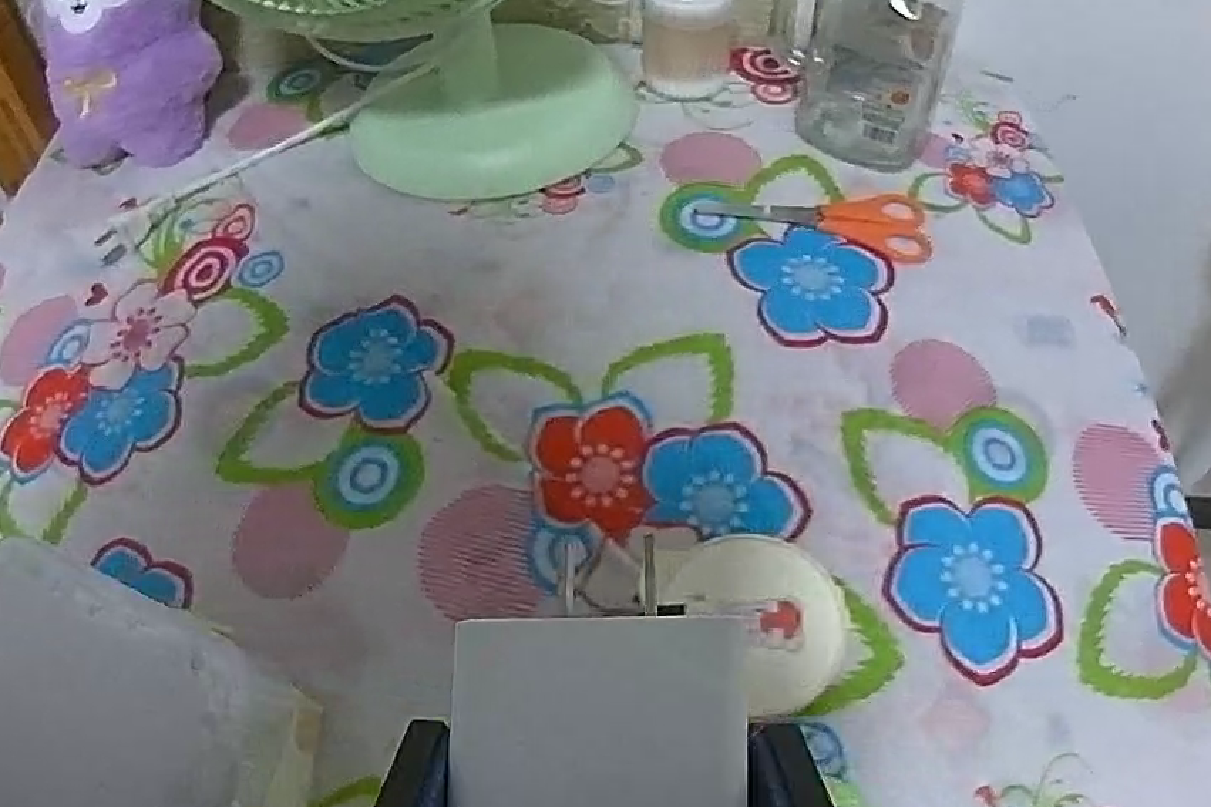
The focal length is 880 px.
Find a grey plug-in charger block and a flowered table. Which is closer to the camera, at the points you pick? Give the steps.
Grey plug-in charger block: at (596, 779), depth ~ 10.4 cm
Flowered table: at (1009, 352), depth ~ 39.3 cm
Depths: 10.4 < 39.3
Closer: grey plug-in charger block
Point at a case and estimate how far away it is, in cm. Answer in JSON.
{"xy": [70, 765], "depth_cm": 11.0}
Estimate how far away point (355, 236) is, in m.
0.444
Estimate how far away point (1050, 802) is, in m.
0.291
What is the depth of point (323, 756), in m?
0.310
